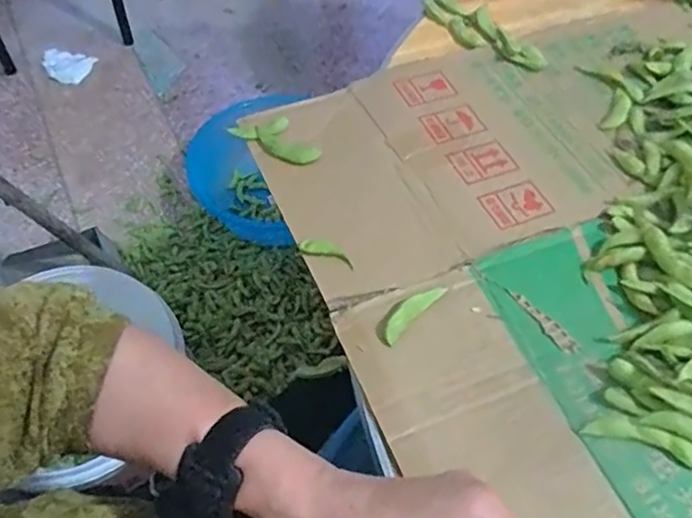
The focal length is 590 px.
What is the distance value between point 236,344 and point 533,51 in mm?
761

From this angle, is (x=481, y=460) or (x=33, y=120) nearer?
(x=481, y=460)

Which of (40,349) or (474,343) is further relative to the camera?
(474,343)

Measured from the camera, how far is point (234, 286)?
122.6 centimetres

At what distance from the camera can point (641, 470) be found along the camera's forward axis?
1.224 ft

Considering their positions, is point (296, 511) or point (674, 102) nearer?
point (296, 511)

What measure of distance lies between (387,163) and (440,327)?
163 mm

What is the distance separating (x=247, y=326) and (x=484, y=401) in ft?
2.690

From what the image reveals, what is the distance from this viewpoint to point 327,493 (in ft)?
0.922

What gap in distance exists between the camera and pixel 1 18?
195.8 centimetres

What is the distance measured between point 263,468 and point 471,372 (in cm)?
17.7

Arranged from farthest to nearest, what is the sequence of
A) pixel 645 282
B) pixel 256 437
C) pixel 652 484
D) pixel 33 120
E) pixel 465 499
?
pixel 33 120, pixel 645 282, pixel 652 484, pixel 256 437, pixel 465 499

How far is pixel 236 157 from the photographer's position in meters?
1.450

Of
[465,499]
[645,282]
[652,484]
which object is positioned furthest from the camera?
[645,282]

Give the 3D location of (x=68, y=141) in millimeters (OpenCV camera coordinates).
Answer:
(-770, -325, 1600)

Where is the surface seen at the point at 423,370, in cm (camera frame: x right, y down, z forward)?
(5.3, 7.6, 40.5)

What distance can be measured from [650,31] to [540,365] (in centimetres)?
42.7

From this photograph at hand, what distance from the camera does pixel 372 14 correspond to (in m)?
2.046

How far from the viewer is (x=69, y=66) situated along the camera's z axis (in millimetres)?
1720

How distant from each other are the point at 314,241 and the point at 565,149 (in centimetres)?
24.7

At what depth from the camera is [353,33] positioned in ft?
6.339

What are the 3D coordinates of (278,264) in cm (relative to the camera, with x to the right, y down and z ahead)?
(-15.1, 1.3, 130.3)

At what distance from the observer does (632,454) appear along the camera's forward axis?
1.239 ft
